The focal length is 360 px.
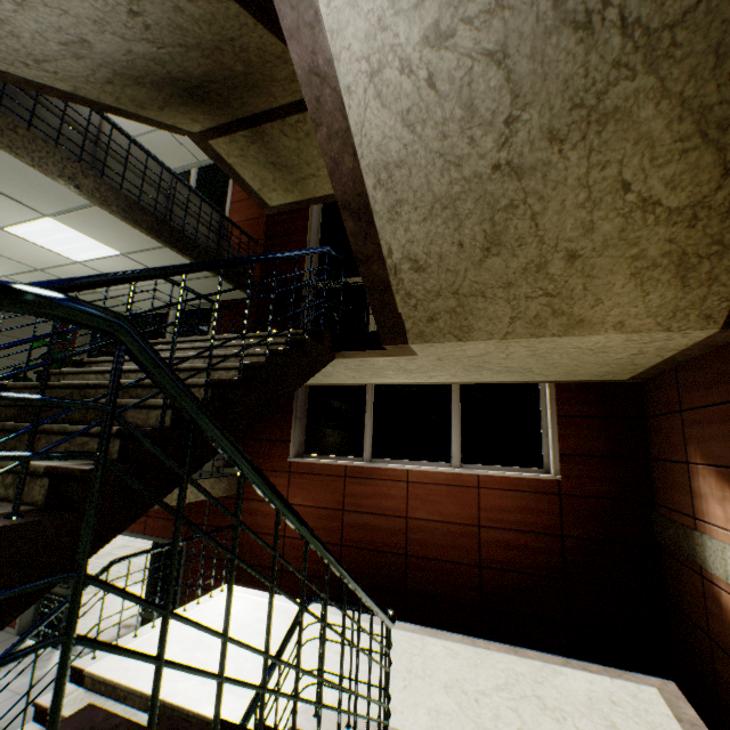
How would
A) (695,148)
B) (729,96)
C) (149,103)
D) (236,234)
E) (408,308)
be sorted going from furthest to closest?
(236,234), (149,103), (408,308), (695,148), (729,96)

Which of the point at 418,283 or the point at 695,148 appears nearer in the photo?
the point at 695,148

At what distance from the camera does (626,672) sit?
4.11m

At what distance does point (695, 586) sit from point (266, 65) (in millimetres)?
6700

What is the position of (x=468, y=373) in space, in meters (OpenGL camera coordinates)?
(1.29, -0.11, -4.58)

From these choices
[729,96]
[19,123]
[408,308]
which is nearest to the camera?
[729,96]

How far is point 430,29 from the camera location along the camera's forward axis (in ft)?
5.86

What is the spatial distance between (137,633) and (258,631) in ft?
4.73

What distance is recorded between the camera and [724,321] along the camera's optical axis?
2.51 metres

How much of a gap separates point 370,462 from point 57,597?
749 centimetres

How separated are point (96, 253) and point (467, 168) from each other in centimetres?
583

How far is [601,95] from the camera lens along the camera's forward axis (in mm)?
1821

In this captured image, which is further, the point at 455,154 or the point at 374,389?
the point at 374,389

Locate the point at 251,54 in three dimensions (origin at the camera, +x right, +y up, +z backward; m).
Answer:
(-1.11, 3.05, -3.58)

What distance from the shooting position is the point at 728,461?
290cm

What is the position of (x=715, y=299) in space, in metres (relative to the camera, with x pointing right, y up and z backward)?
(2.33, 0.44, -2.42)

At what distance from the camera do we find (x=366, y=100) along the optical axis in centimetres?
206

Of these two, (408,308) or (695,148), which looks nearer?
(695,148)

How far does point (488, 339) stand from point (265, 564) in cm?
517

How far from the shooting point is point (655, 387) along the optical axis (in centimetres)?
421

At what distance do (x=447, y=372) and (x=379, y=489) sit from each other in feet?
7.17

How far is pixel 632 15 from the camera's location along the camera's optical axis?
1.61 meters

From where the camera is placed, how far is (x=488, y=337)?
3.06 meters
